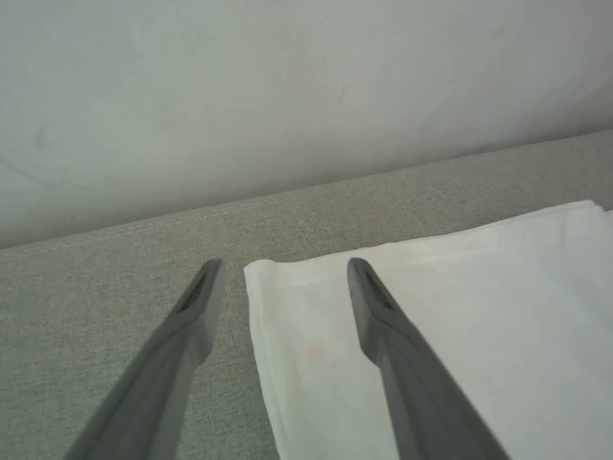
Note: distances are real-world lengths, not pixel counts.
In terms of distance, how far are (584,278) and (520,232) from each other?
53mm

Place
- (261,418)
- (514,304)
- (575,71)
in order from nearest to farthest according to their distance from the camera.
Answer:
1. (261,418)
2. (514,304)
3. (575,71)

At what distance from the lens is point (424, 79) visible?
10.93 inches

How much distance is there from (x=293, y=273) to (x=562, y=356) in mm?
177

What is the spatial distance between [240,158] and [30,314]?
0.216 m

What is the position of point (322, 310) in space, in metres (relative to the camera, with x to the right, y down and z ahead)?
(0.010, 0.050, 0.198)

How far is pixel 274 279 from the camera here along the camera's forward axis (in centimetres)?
20.6

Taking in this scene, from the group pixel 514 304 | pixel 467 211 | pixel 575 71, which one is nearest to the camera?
pixel 514 304

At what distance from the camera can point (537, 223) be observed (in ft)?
0.808

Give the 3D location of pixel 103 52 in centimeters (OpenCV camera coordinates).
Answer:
(-13.3, -11.7, 19.7)

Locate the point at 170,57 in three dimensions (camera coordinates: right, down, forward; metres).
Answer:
(-0.094, -0.119, 0.211)

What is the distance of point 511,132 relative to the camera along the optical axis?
386mm

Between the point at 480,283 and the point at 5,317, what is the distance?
303mm

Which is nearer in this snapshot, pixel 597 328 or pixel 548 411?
pixel 548 411

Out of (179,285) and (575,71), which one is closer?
(179,285)

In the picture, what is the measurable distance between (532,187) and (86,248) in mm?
358

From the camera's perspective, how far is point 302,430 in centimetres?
16.5

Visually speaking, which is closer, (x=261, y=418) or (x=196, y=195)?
(x=261, y=418)

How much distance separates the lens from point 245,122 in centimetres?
28.5

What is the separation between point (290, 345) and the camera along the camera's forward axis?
7.35 inches

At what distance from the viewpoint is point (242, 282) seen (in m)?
0.206

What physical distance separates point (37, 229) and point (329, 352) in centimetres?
34.3

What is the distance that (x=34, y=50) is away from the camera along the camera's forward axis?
0.605 ft
